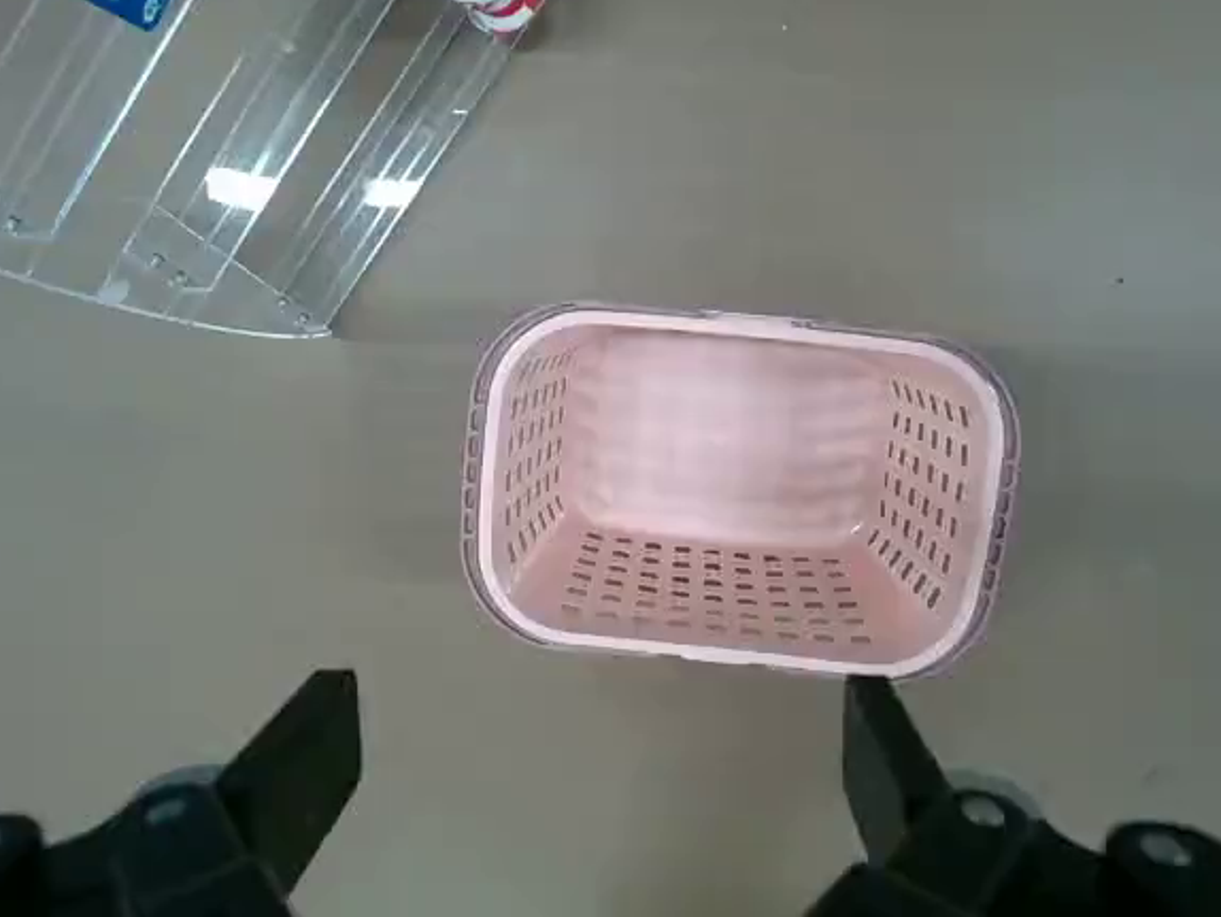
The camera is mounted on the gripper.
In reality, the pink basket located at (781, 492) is 19.8 centimetres wide.
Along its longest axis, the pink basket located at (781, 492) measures 30.0 centimetres.
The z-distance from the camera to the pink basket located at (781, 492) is 62.7 centimetres.
